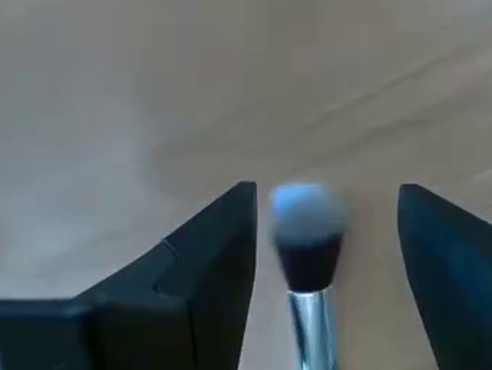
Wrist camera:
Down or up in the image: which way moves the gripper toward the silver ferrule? down
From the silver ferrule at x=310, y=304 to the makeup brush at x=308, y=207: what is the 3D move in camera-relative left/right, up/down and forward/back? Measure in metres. left: 0.001 / up: 0.026 / back: 0.005
